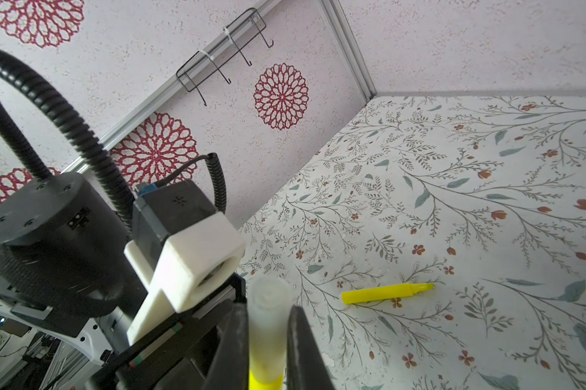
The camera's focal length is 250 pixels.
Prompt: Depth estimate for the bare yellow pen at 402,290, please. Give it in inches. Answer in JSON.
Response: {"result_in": 13.0}

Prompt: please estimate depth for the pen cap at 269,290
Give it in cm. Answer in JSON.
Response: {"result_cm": 8.5}

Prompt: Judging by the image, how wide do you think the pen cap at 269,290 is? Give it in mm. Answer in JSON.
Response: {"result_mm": 12}

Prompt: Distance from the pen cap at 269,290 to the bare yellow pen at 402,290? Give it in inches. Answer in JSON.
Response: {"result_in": 12.5}

